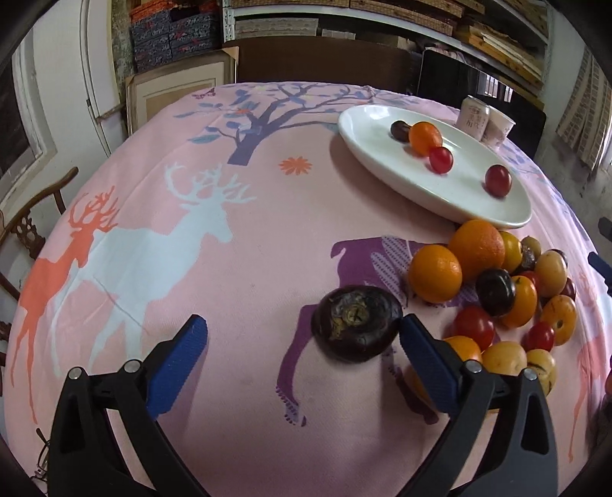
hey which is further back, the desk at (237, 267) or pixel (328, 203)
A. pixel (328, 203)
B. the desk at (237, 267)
A

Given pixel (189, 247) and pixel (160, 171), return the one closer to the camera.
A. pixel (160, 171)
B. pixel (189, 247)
B

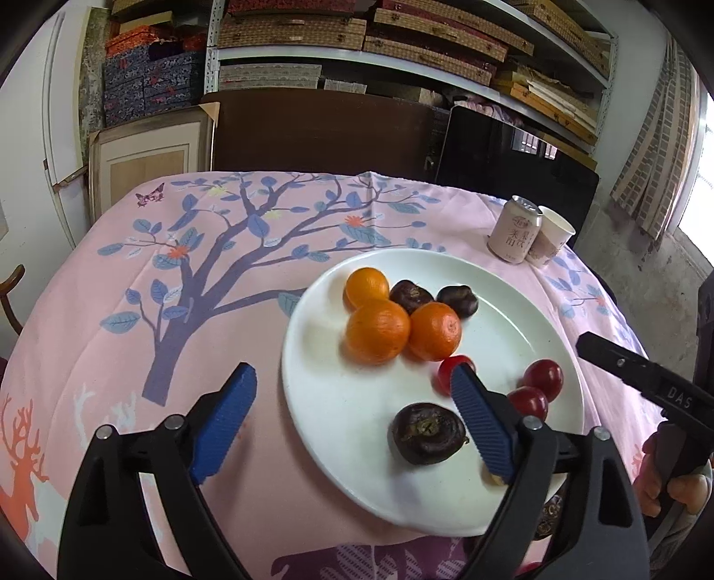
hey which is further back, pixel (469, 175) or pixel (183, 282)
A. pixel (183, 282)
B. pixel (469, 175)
B

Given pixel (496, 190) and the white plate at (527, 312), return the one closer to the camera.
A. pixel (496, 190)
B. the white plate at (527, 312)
B

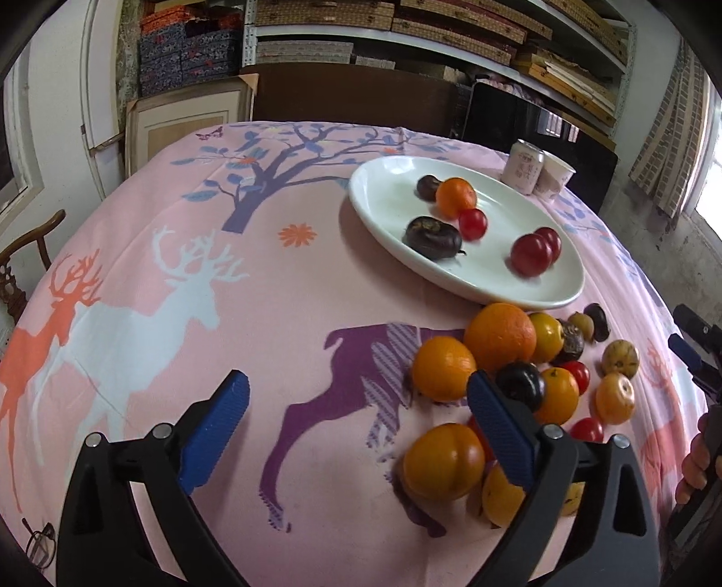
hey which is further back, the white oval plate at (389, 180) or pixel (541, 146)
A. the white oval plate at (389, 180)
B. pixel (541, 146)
B

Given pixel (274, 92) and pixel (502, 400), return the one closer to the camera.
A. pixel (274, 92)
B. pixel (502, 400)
B

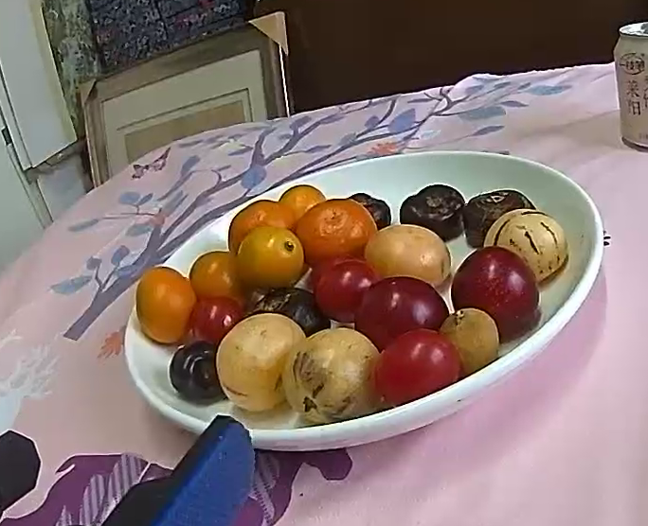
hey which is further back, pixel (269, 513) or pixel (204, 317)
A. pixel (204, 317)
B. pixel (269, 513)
A

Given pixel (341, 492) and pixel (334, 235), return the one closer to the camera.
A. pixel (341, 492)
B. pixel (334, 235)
A

